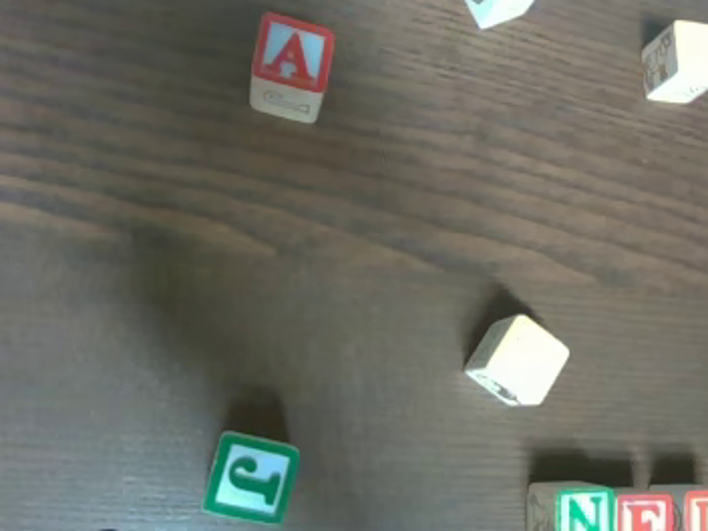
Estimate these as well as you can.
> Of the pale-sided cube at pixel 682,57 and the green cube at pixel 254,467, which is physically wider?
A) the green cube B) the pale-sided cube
B
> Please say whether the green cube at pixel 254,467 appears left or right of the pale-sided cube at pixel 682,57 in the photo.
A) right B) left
B
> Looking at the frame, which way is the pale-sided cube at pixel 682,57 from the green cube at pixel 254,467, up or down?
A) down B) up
B
